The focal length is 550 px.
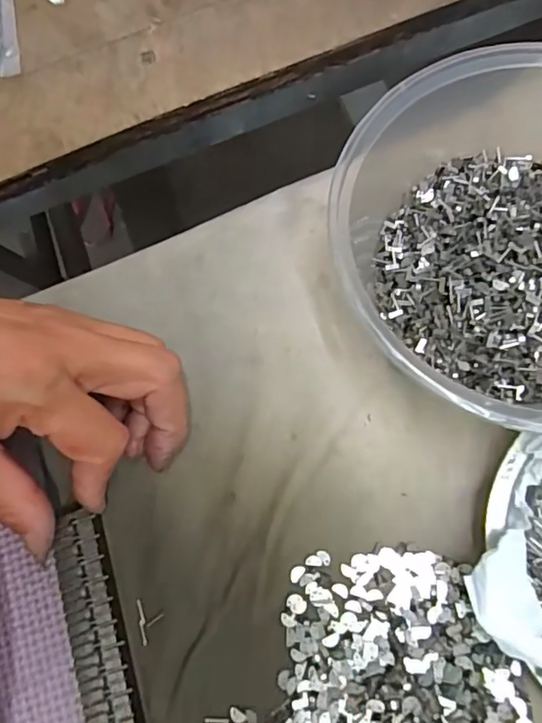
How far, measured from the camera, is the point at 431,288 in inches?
8.73

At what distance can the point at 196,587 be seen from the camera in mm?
227

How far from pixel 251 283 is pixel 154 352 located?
0.07 metres

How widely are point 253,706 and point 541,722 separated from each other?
0.339 ft

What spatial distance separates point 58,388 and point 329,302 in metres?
0.12

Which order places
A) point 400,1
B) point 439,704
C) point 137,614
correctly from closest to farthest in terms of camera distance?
point 439,704 < point 137,614 < point 400,1

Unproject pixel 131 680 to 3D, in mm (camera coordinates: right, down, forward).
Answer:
(-51, 117, 217)

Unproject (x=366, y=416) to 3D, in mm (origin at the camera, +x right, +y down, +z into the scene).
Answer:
(41, 22, 237)

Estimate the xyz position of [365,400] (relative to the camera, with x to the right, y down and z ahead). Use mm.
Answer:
(42, 16, 239)

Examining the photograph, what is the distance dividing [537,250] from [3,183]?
238 millimetres

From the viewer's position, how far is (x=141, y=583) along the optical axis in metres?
0.23

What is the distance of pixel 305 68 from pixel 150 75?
0.08 m

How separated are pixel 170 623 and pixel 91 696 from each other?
35 millimetres

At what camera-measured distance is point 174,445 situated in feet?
0.74

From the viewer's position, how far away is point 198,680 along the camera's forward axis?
219 mm

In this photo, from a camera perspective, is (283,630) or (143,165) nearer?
(283,630)

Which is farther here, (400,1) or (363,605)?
(400,1)

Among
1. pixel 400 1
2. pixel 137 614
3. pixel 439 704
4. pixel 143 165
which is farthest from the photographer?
pixel 143 165

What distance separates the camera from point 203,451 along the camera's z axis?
0.24 metres

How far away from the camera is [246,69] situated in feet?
0.82

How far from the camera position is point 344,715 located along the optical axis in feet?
0.69

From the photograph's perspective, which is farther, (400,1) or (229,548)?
(400,1)

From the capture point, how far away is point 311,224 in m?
0.26
